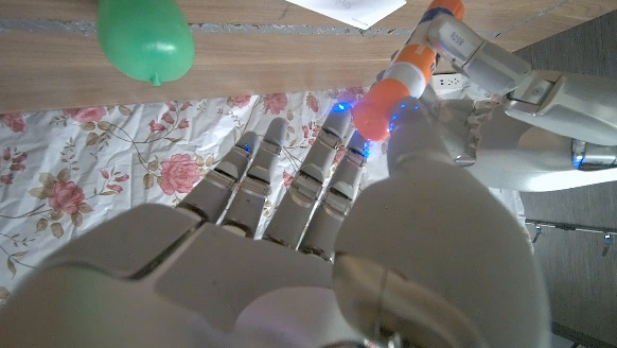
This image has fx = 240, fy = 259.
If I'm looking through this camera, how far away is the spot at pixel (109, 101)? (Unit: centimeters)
42.1 centimeters
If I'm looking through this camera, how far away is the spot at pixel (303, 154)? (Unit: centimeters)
59.0 centimeters
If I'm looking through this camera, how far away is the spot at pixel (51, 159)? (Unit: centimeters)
41.2 centimeters
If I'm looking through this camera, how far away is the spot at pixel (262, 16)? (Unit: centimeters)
28.1 centimeters
